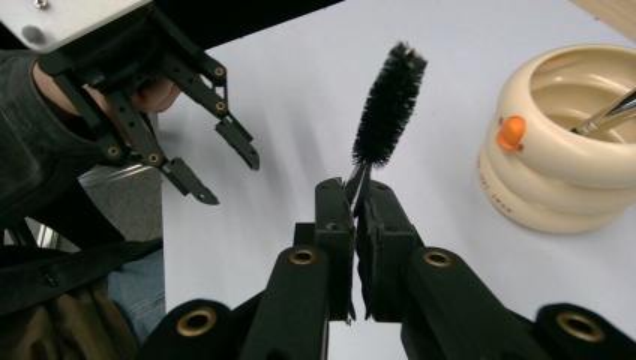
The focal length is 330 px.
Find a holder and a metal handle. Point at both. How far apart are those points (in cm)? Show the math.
Holder: at (554, 173), depth: about 18.8 cm
Metal handle: at (608, 116), depth: about 20.0 cm
Offset in the image plane: about 5.5 cm
Depth offset = 20.0 - 18.8 = 1.2 cm
Straight-line distance = sqrt(offset in the image plane^2 + depth offset^2) = sqrt(5.5^2 + 1.2^2) = 5.6 cm
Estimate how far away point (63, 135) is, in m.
0.25
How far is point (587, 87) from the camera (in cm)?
22.9
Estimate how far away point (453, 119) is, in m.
0.32
